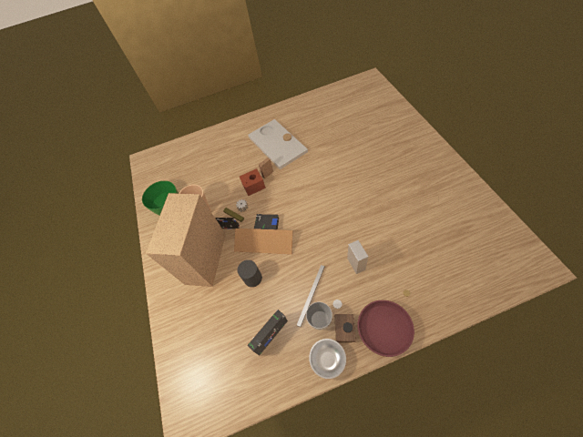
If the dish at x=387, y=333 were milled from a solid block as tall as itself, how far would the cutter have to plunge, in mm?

Approx. 19 mm

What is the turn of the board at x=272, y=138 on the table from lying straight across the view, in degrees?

Approx. 54 deg

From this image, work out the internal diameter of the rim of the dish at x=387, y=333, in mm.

Approx. 127 mm

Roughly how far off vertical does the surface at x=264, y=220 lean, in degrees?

Approx. 90 deg

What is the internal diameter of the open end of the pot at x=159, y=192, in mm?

Approx. 114 mm

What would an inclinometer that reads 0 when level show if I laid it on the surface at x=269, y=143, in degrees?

Approx. 0 deg

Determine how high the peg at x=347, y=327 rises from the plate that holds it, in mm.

Approx. 8 mm

